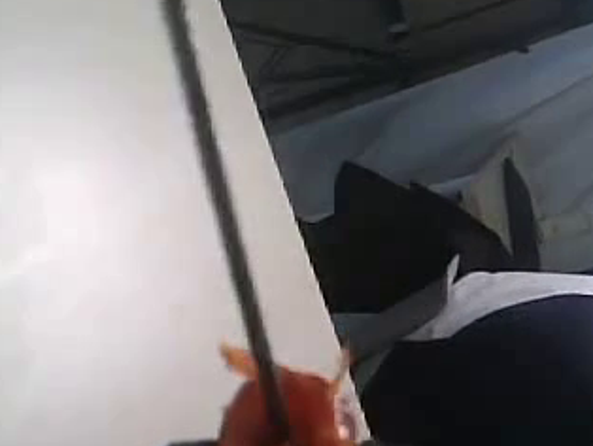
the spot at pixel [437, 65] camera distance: 234cm
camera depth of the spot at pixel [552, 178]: 223cm
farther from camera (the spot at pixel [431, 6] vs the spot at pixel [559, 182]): The spot at pixel [431, 6]
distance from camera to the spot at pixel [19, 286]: 47cm
